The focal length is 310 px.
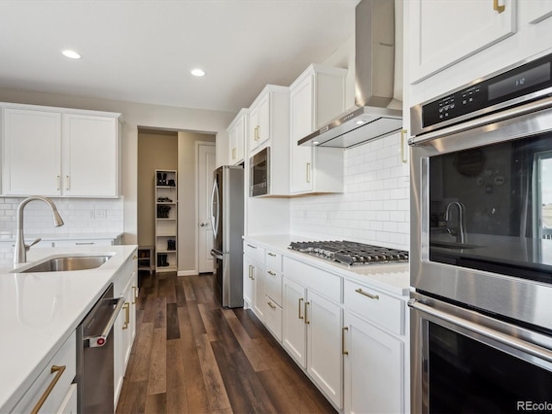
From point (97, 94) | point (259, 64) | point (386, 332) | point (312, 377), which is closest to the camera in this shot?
point (386, 332)

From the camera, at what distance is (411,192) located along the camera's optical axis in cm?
118

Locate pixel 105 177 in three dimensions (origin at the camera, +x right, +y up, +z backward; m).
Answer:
(-2.16, 0.37, -3.89)

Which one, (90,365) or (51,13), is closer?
(90,365)

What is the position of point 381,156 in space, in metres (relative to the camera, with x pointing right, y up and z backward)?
(0.75, 0.36, -2.25)

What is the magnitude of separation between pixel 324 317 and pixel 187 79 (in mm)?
3007

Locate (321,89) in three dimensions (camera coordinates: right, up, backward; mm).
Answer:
(376, 980, -2617)

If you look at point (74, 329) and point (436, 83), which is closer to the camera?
point (74, 329)

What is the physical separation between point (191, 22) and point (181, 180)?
3320 mm

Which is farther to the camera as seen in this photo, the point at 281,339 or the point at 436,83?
the point at 281,339

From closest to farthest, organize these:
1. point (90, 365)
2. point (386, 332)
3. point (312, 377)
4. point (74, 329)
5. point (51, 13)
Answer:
1. point (74, 329)
2. point (90, 365)
3. point (386, 332)
4. point (312, 377)
5. point (51, 13)

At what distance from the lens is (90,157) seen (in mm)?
3827

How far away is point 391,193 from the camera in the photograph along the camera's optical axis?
85.2 inches

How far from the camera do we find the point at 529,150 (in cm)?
82

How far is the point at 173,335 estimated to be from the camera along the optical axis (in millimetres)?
2870

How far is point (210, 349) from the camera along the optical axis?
2.61 metres

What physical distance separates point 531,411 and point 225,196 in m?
3.27

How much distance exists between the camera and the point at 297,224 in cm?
365

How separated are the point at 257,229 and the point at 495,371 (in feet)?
9.61

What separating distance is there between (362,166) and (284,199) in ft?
4.97

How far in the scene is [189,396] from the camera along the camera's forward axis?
1.96m

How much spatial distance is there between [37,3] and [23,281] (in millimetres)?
2127

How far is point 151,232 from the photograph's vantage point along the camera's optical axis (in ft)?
19.8
